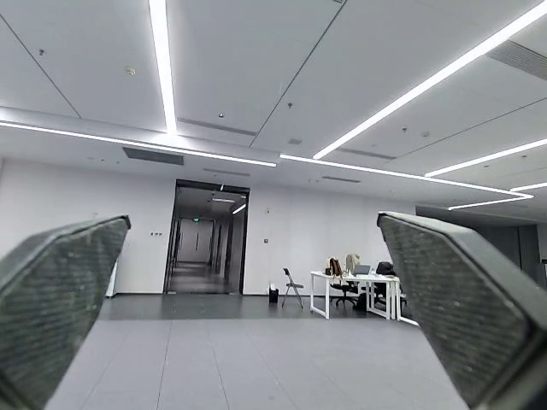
| farther of the spot at (297, 73) and the spot at (26, 265) | The spot at (297, 73). |
| farther of the spot at (101, 274) and the spot at (45, 378) | The spot at (101, 274). |
| farther of the spot at (408, 239) and the spot at (546, 311) | The spot at (408, 239). |
| the spot at (331, 28) camera depth | 177.0 cm. |
| direct distance the spot at (331, 28)–the spot at (101, 274) | 217.9 cm. |
